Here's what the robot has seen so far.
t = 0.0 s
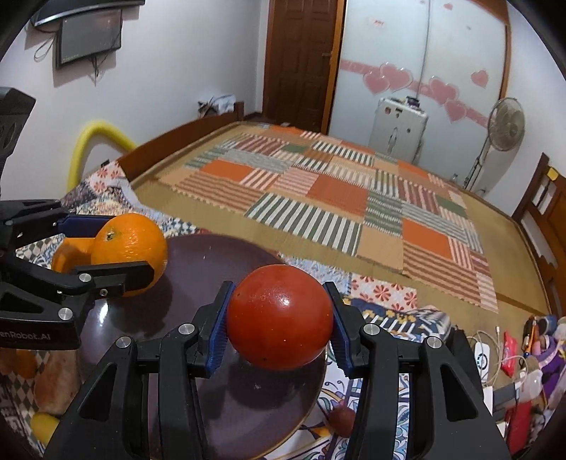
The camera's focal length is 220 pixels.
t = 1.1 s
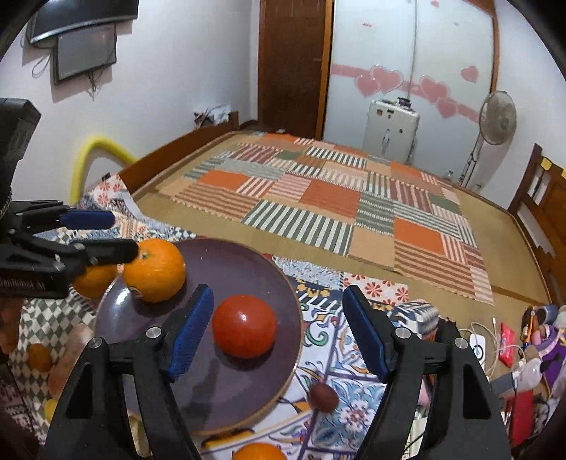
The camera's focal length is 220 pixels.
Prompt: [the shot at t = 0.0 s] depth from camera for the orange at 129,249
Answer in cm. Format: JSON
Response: {"answer_cm": 11.6}

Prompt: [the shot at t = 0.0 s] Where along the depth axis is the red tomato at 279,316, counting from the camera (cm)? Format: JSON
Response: {"answer_cm": 7.6}

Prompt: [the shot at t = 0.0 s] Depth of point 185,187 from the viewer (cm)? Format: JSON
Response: {"answer_cm": 64.1}

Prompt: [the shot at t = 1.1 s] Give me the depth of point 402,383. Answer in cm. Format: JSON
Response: {"answer_cm": 4.7}

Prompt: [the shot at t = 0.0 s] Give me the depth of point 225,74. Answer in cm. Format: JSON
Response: {"answer_cm": 168.2}

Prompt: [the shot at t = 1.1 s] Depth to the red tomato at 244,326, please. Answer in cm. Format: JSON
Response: {"answer_cm": 13.5}

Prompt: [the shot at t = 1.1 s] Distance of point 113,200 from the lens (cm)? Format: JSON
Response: {"answer_cm": 52.7}

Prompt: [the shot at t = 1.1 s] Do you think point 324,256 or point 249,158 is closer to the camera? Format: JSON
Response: {"answer": "point 324,256"}

